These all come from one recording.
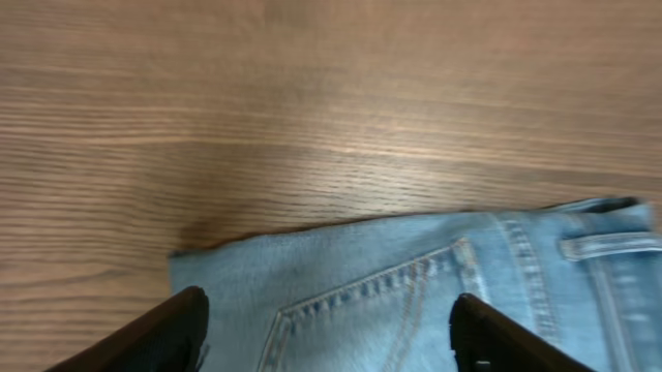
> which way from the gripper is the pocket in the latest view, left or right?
right
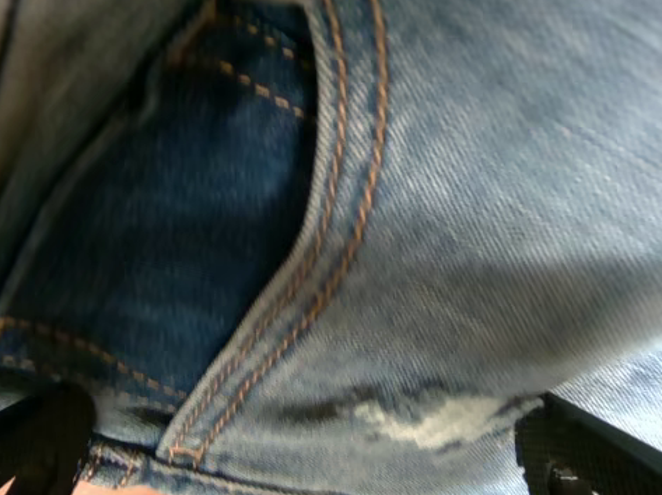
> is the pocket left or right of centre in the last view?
left
